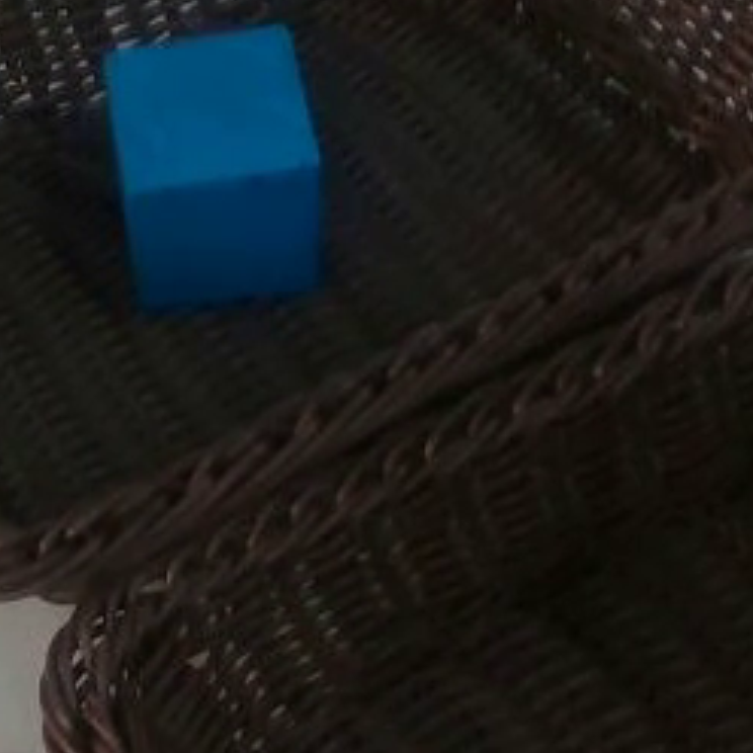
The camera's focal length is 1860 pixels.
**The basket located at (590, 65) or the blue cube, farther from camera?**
From the camera's viewpoint, the farther of the basket located at (590, 65) and the blue cube is the basket.

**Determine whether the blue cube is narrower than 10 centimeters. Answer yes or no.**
yes

